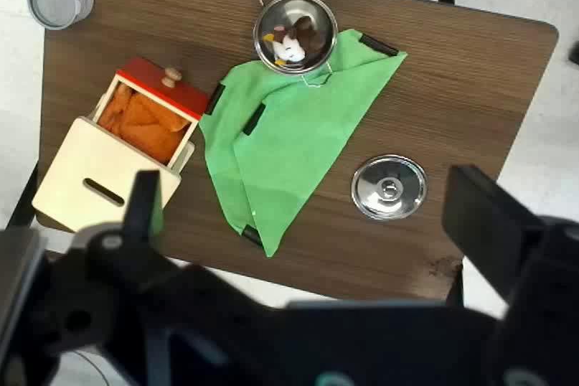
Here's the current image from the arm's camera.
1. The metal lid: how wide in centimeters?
9.8 centimeters.
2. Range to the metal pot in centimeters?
62.2 centimeters.
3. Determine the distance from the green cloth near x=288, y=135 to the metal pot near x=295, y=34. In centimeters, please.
14.6 centimeters.
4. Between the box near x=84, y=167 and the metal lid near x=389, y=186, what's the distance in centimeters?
40.1 centimeters.
